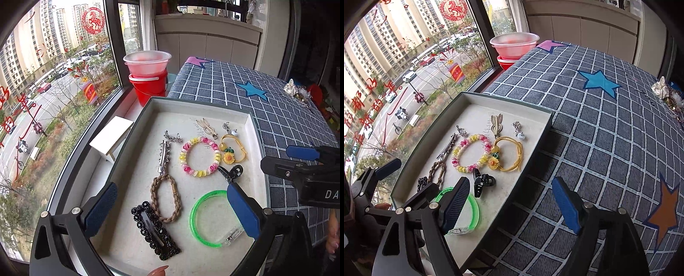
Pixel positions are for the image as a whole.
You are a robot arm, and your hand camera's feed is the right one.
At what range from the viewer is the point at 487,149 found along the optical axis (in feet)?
0.664

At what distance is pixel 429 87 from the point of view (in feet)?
2.308

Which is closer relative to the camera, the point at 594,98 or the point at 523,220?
the point at 523,220

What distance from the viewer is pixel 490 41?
79.1cm

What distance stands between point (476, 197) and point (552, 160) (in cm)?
11.8

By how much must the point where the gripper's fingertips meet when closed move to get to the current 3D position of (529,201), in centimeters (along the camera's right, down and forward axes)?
(2.5, 3.9, 3.3)

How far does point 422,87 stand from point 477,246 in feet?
3.004

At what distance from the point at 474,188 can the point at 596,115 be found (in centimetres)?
24.2

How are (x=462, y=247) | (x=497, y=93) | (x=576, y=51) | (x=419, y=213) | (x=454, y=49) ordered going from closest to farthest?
1. (x=419, y=213)
2. (x=462, y=247)
3. (x=497, y=93)
4. (x=576, y=51)
5. (x=454, y=49)

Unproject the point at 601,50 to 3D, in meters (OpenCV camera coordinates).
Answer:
(0.888, -0.921, 0.779)

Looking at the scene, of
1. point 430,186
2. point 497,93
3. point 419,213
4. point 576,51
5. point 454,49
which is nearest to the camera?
point 419,213

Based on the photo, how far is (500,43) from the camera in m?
0.876

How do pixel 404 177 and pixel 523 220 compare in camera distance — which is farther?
pixel 404 177

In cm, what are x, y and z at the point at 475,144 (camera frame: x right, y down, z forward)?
(-6.0, -0.1, 22.0)

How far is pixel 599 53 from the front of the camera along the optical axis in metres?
0.330

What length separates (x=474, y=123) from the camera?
24.9 cm

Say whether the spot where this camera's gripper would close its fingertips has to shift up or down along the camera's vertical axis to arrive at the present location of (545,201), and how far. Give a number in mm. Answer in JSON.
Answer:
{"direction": "down", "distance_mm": 38}

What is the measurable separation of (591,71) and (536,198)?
353 millimetres

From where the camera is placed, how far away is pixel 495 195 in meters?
0.172

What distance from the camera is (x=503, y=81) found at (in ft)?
1.002

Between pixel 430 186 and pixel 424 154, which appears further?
pixel 424 154

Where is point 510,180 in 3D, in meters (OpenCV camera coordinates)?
(0.000, 0.050, 0.179)

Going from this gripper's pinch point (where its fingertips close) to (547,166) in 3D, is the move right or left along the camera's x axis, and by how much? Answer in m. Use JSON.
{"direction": "right", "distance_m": 0.052}

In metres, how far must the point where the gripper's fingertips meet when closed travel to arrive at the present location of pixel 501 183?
0.055

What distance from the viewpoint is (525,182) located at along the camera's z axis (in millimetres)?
176

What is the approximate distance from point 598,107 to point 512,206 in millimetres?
237

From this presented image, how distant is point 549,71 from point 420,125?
0.868 metres
